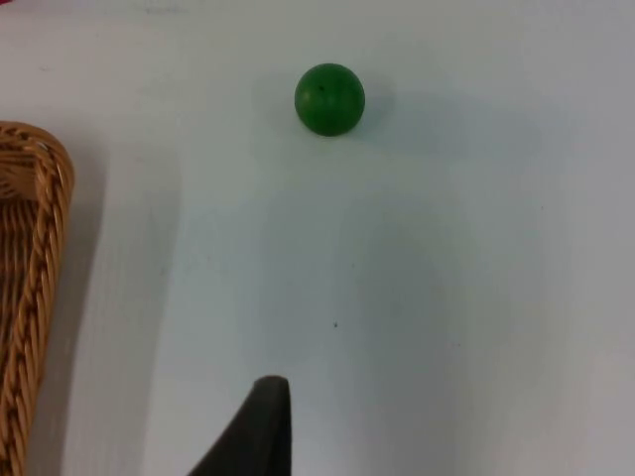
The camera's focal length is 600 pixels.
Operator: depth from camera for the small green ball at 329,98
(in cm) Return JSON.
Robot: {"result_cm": 36.5}
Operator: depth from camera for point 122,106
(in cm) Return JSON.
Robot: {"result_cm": 40.8}
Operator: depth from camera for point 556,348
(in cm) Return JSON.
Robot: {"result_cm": 35.5}
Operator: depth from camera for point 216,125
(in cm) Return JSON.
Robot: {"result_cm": 40.2}
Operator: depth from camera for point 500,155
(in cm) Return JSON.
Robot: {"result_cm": 38.9}
